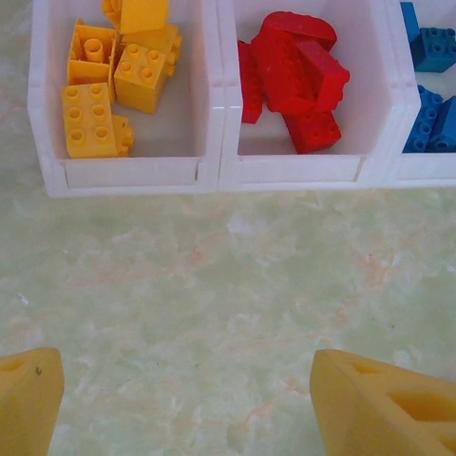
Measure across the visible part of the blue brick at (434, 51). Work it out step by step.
Actual size ~ 3.7 cm
Edges: (434, 28), (434, 71)
Size in the image = 71 - 28 = 43 px
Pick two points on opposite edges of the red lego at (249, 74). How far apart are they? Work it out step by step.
Actual size ~ 6.2 cm
Edges: (248, 44), (253, 123)
Size in the image = sqrt((253 - 248)**2 + (123 - 44)**2) = 79 px
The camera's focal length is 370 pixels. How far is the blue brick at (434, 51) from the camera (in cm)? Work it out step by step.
Depth = focal length * actual size / size in the image = 370 * 3.7 / 43 = 31.8 cm
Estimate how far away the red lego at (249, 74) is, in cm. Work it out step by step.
Depth = focal length * actual size / size in the image = 370 * 6.2 / 79 = 29.0 cm
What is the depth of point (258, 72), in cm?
29.0
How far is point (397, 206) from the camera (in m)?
0.32
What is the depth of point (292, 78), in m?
0.28
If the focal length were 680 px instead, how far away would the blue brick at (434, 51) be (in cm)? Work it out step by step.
Depth = focal length * actual size / size in the image = 680 * 3.7 / 43 = 58.5 cm
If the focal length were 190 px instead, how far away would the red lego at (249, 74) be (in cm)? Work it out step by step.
Depth = focal length * actual size / size in the image = 190 * 6.2 / 79 = 14.9 cm
